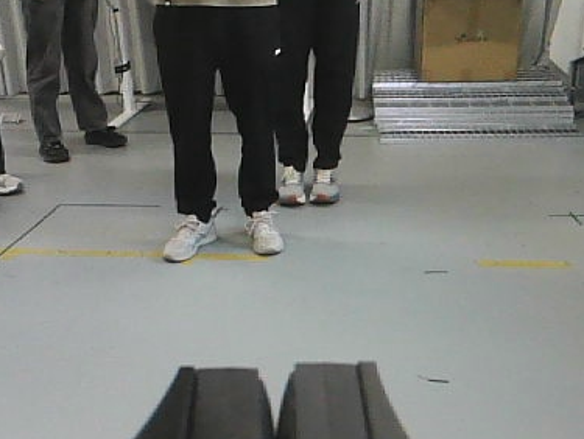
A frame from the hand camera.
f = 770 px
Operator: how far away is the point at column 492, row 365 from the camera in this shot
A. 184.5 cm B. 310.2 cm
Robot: A. 184.5 cm
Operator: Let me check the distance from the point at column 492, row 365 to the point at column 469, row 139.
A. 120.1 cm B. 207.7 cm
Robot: B. 207.7 cm
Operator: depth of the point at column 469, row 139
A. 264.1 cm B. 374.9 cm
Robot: B. 374.9 cm
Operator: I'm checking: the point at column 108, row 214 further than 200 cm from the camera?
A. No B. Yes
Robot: B. Yes
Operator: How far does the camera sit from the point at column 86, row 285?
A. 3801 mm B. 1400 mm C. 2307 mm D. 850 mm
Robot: C. 2307 mm
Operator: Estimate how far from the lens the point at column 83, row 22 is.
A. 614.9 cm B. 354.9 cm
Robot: B. 354.9 cm
